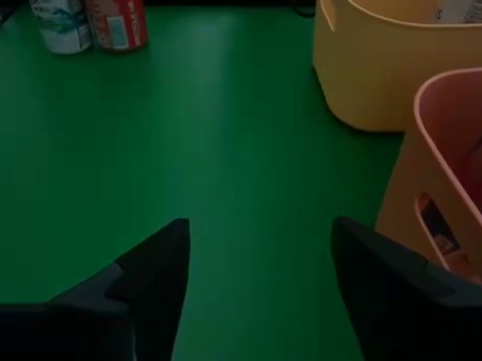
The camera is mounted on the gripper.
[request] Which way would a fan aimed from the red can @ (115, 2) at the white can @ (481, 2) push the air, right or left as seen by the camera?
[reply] Right.
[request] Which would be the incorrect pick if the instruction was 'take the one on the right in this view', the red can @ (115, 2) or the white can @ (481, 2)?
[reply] The red can.
